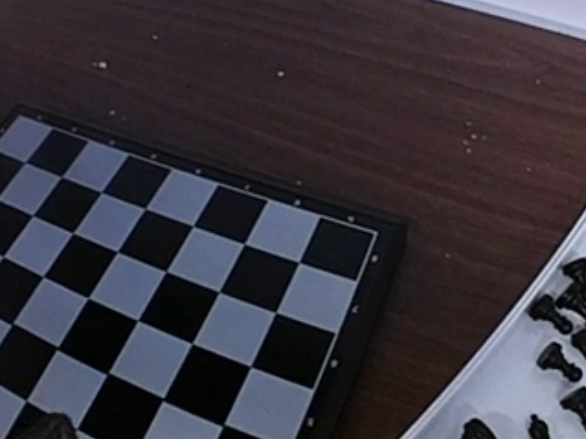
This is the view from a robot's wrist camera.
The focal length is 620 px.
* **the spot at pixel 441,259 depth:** 13.6 in
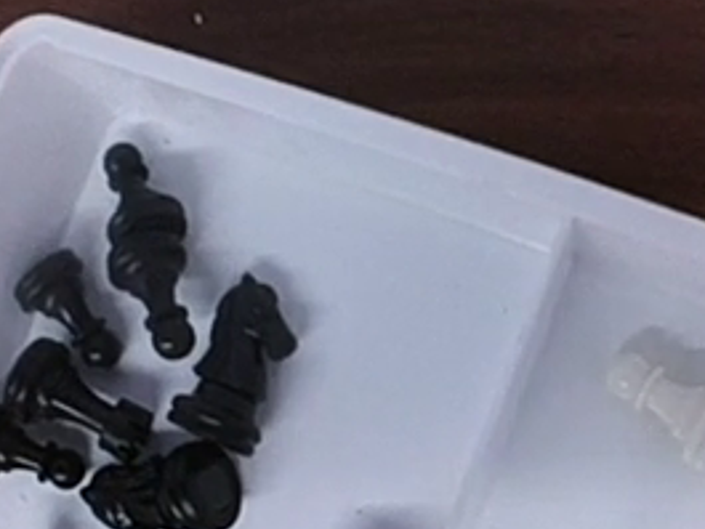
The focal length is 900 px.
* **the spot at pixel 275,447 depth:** 6.6 in
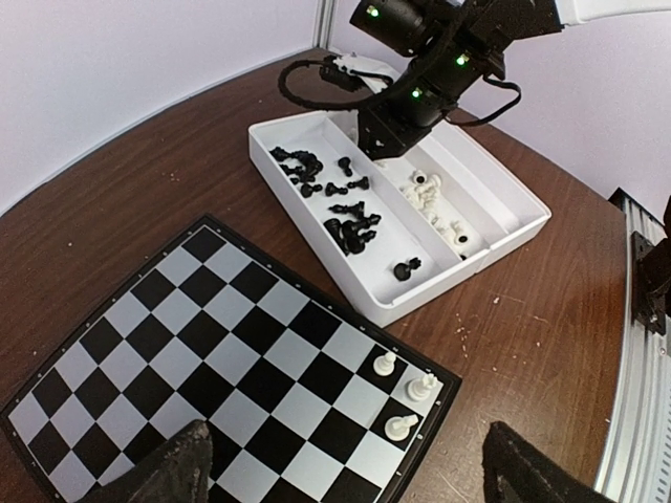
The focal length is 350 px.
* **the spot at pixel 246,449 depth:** 8.3 in
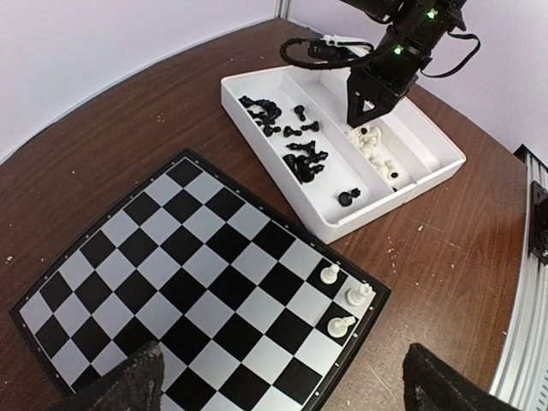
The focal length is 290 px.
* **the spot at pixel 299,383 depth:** 8.3 in
